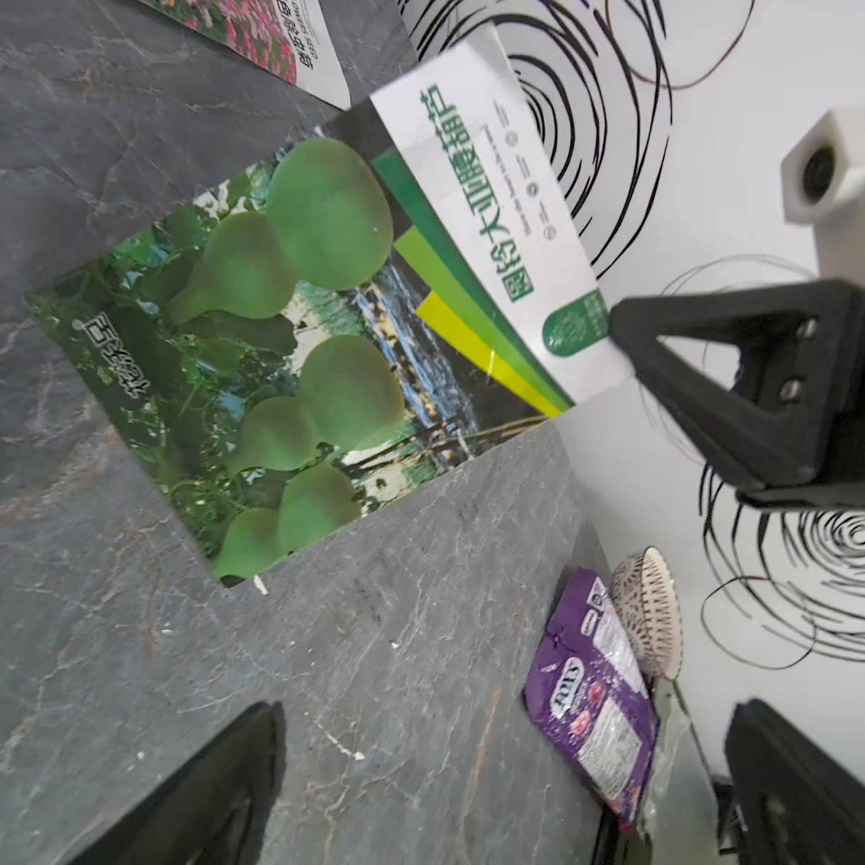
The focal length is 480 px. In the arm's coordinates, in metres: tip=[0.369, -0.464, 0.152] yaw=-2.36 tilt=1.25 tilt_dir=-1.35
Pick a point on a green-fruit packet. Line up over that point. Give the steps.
Green-fruit packet: at (295, 352)
Going straight down, the gripper lands at: (149, 705)
Offset right in the image ≈ -0.015 m, after correcting for the viewing angle (in raw pixels, the point is right of the landing spot)
Offset up in the image ≈ 0.100 m
Image right, in the arm's axes = (cos(yaw), sin(yaw)) = (cos(-2.36), sin(-2.36)) = (-0.710, -0.704)
Image up, in the arm's axes = (-sin(yaw), cos(yaw)) = (0.704, -0.710)
Move = offset right · image right + offset up · image up = -0.015 · (-0.710, -0.704) + 0.100 · (0.704, -0.710) = (0.081, -0.060) m
New position = tip + move = (0.369, -0.464) + (0.081, -0.060) = (0.450, -0.524) m
Distance to move = √(0.081² + (-0.060)²) = 0.101 m
Lined up to begin with (within 0.02 m)? 0.101 ≥ 0.02, so no
